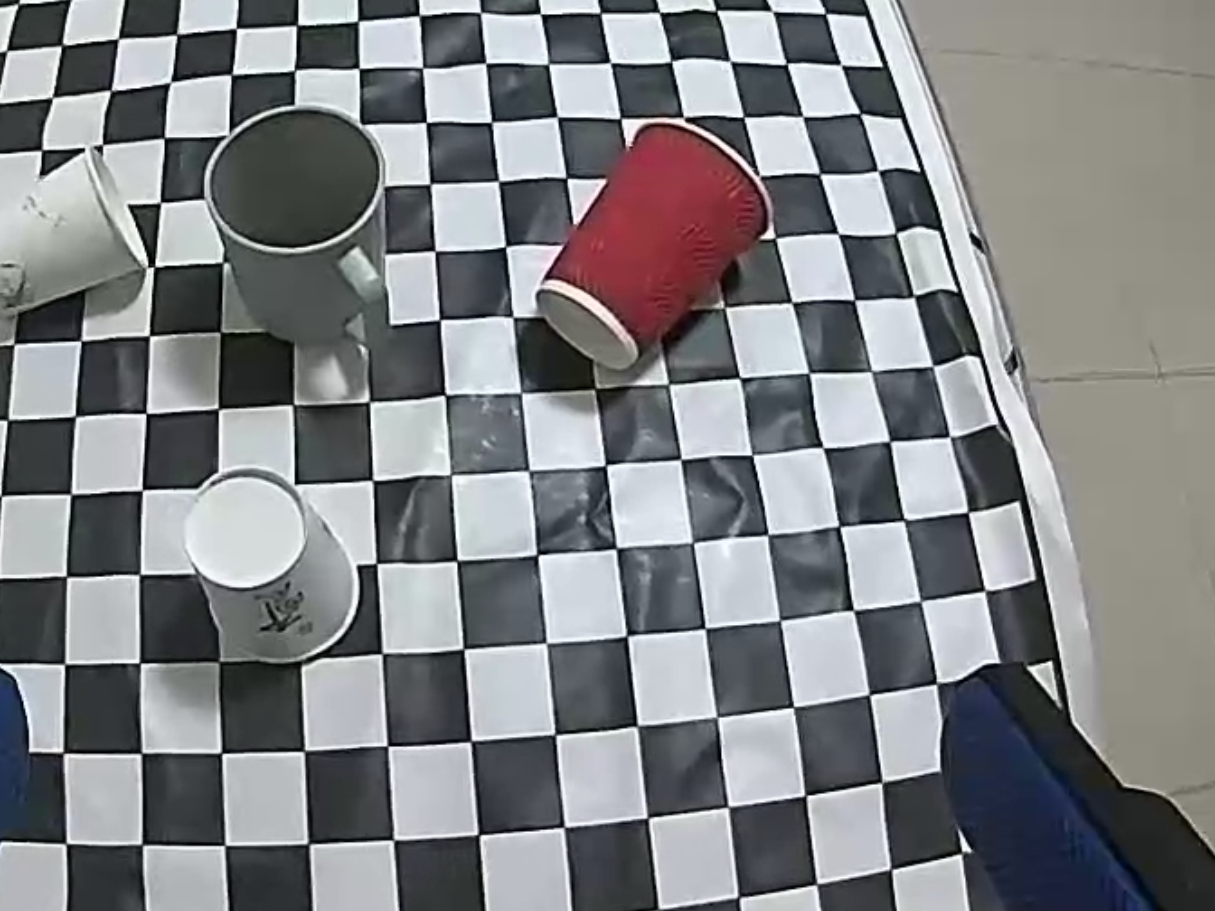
In this image, would the red cup located at (651,237) be right or left of the white cup located at (272,566)?
Right.

Is a gripper opening of 10 cm too small to fit around the red cup located at (651,237)?
No.

To drag the white cup located at (272,566) across to the red cup located at (651,237), does it go up or down in the image?
Up.

